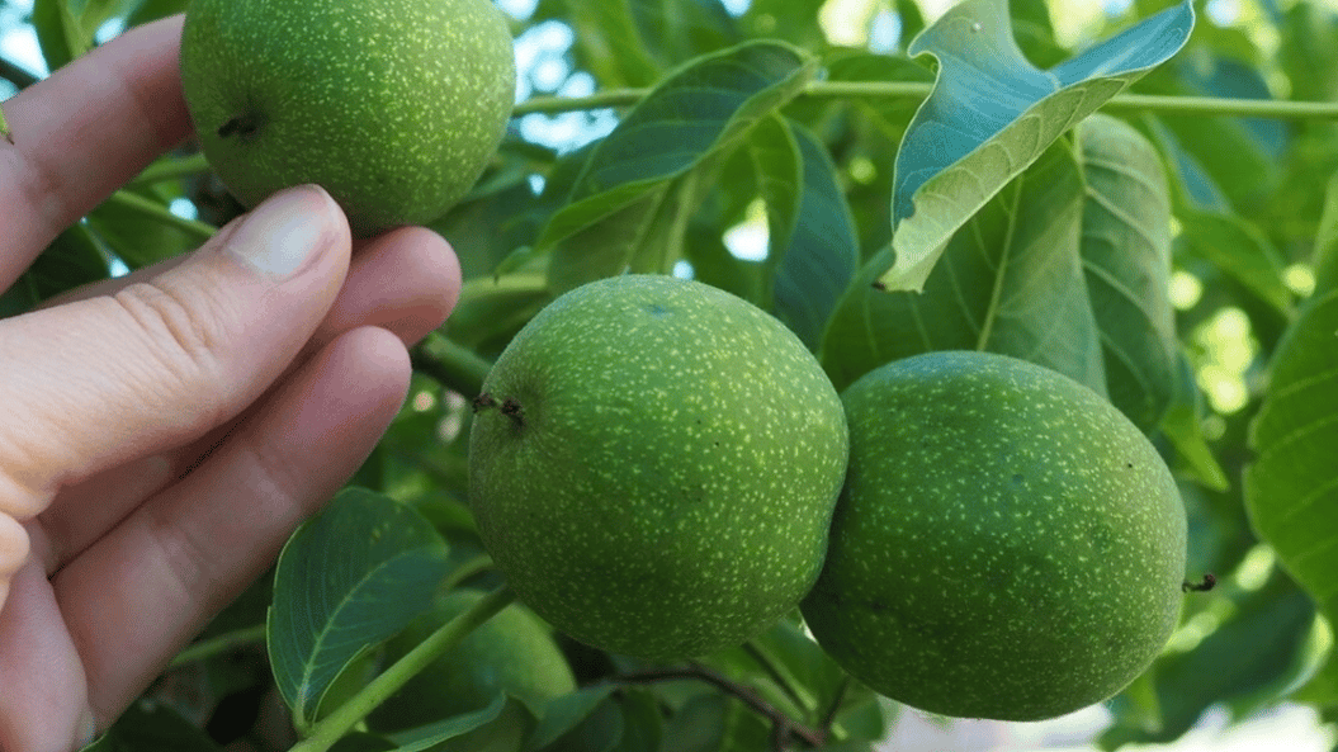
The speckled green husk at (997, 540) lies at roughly 23 cm from the camera.
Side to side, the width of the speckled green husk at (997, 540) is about 5 cm.
